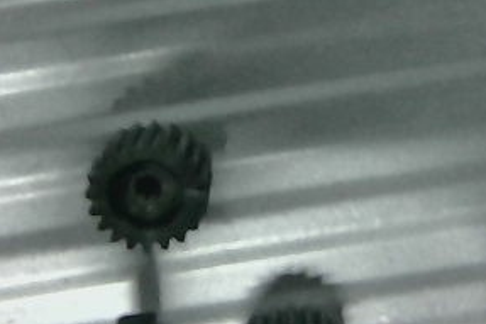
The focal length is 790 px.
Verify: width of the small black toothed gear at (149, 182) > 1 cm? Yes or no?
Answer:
yes
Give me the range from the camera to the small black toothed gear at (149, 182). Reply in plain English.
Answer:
The distance between the lens and the small black toothed gear at (149, 182) is 13.8 cm.
